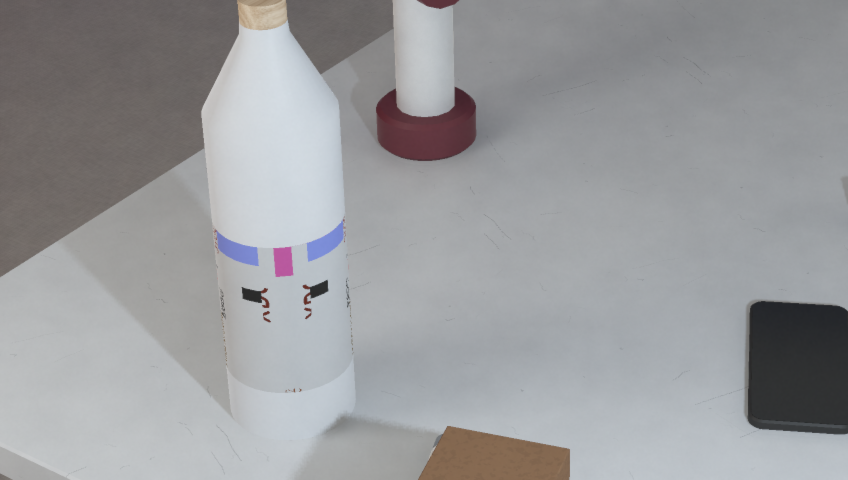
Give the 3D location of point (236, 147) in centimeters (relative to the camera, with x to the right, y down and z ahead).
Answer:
(-11.7, -5.8, 121.2)

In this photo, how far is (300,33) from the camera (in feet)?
11.390

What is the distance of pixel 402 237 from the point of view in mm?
1547

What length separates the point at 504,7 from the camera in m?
1.907

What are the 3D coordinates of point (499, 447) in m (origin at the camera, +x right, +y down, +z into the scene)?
(0.045, 0.124, 1.158)

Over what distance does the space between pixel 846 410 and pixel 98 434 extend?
51.3cm

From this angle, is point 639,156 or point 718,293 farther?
point 639,156

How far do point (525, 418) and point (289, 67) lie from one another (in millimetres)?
308

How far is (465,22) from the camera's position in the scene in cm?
188.1

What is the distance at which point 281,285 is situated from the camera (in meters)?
1.261

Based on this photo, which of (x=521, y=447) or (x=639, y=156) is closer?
(x=521, y=447)

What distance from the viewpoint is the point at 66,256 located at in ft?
5.043

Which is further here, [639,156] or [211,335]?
[639,156]

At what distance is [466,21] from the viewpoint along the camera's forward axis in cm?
188.3

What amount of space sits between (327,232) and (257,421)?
0.506ft

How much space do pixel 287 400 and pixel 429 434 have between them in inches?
3.97

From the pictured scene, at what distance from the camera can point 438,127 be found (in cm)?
163.3
